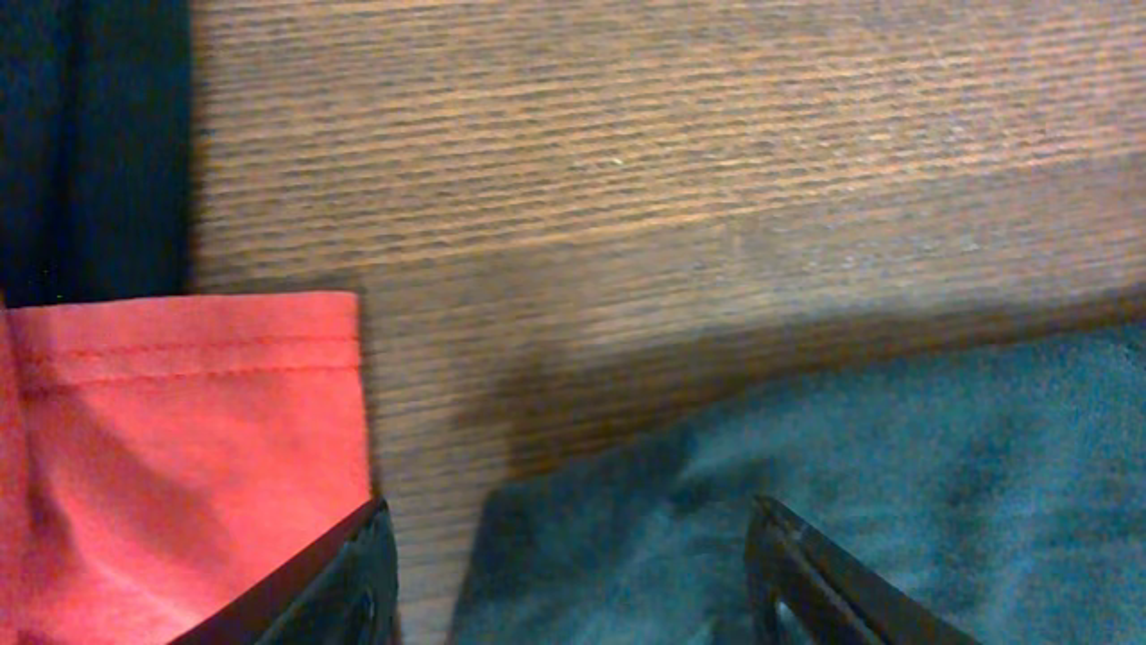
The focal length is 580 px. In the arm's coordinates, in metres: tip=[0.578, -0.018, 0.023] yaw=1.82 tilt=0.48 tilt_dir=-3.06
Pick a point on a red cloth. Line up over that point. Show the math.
Red cloth: at (185, 420)
Going straight down, the gripper lands at: (560, 494)
Offset right in the picture ≈ -0.071 m
Offset up in the picture ≈ 0.015 m
Picture right, in the arm's axes = (cos(yaw), sin(yaw)) = (cos(1.82), sin(1.82)) = (-0.247, 0.969)
Picture up, in the arm's axes = (-sin(yaw), cos(yaw)) = (-0.969, -0.247)
Move = offset right * picture right + offset up * picture up = -0.071 * (-0.247, 0.969) + 0.015 * (-0.969, -0.247) = (0.003, -0.073) m
New position = tip + move = (0.578, -0.018) + (0.003, -0.073) = (0.581, -0.091) m
Distance to move = sqrt(0.003^2 + (-0.073)^2) = 0.073 m
Lined up before moving (within 0.02 m)? 0.073 >= 0.02, so no
